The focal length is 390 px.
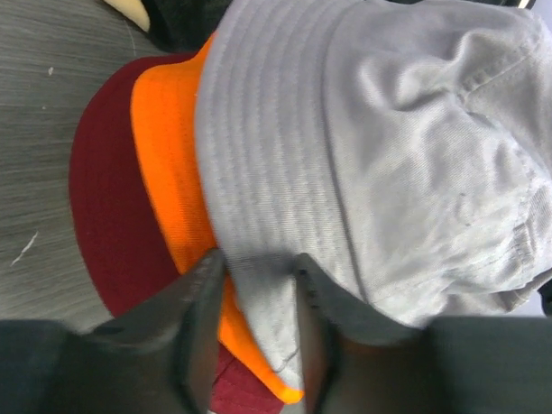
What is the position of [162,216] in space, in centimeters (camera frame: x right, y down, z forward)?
(-4.4, 0.4, 14.8)

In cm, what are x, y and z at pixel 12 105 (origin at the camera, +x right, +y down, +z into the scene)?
(-16.9, -6.4, 24.2)

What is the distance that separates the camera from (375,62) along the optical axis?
0.154 meters

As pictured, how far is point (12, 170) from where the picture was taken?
0.780 ft

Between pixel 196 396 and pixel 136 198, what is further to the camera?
pixel 136 198

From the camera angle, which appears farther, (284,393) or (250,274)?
(284,393)

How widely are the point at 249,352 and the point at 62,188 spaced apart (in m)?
0.185

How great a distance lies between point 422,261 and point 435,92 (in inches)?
2.68

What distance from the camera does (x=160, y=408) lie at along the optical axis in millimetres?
59

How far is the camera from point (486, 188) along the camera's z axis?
15.4cm

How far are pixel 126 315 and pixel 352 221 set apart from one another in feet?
0.309

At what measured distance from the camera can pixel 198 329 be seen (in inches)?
3.10

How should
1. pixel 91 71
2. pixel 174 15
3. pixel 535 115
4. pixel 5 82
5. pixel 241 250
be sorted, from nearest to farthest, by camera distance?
pixel 241 250 < pixel 535 115 < pixel 5 82 < pixel 91 71 < pixel 174 15

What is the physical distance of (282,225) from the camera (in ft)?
0.497

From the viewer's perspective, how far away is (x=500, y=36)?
0.157 meters

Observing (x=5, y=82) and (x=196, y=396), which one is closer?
(x=196, y=396)

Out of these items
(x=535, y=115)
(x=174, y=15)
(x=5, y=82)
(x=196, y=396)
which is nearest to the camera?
(x=196, y=396)

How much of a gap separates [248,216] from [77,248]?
0.577ft

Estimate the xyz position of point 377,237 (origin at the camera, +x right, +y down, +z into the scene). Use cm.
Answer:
(4.0, 1.2, 15.5)

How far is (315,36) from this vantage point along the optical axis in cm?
17.1

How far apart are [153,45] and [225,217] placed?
26.1 cm

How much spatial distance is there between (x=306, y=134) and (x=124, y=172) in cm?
7.7

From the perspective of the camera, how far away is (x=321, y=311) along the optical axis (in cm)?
8.6
